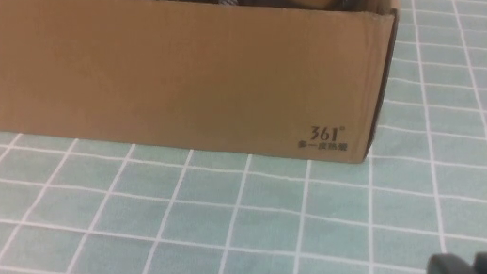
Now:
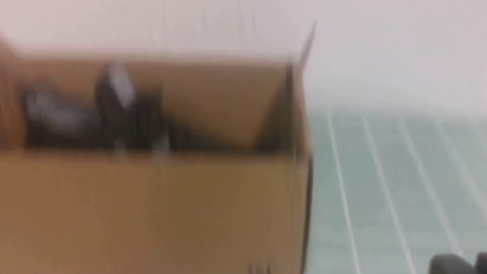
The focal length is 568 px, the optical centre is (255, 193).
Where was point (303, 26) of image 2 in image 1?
out of view
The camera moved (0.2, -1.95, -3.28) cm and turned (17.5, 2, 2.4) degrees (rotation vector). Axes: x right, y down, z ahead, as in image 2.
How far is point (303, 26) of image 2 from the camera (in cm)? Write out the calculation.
Same point in image 1: out of view, so can't triangulate
Depth by eye ≈ 70.2 cm
